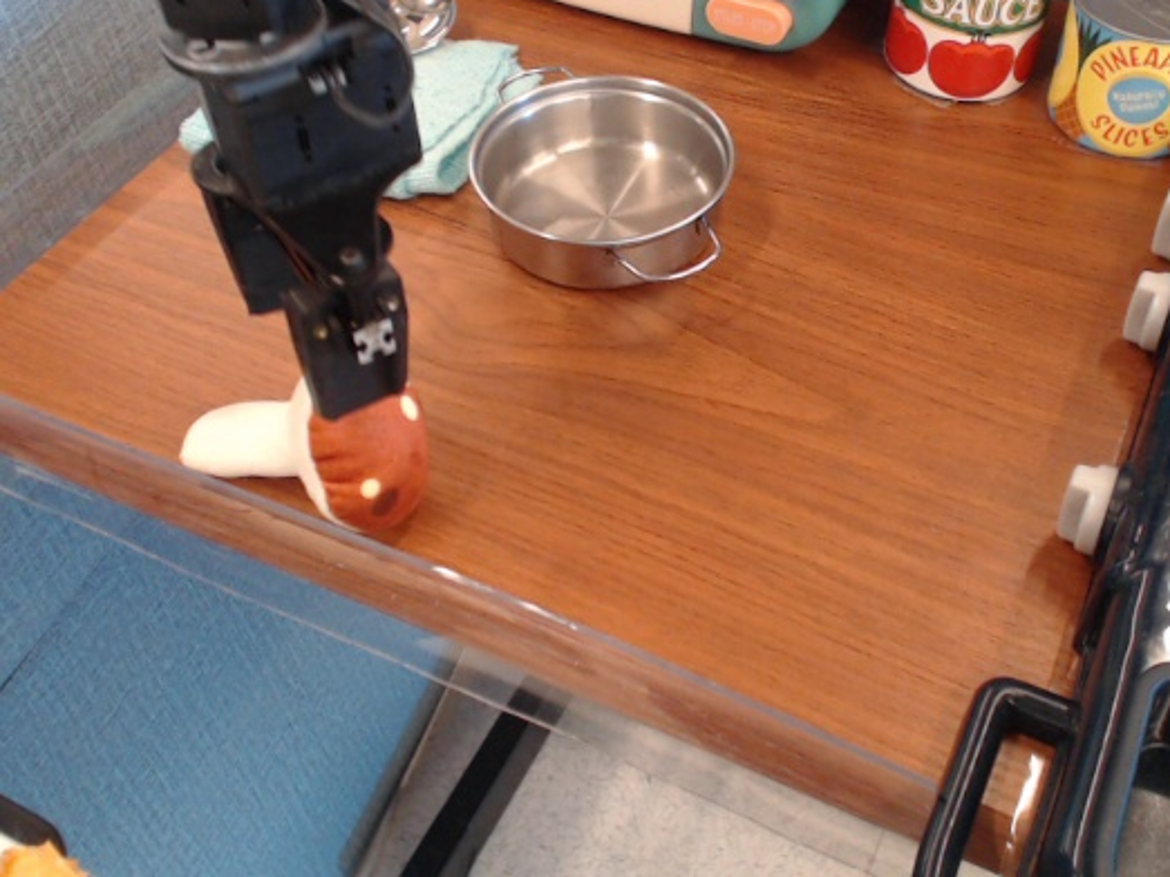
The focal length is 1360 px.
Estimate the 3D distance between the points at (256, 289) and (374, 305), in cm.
8.3
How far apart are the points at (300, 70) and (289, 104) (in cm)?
0.9
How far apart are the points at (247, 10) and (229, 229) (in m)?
0.097
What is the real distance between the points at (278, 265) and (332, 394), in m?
0.065
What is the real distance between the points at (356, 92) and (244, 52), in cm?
3.2
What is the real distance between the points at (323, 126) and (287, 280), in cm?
8.8
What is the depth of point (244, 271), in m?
0.411
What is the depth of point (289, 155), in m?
0.348
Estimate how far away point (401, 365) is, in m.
0.383
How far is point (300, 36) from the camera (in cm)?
32.9
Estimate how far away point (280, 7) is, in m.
0.323
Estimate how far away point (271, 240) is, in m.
0.410
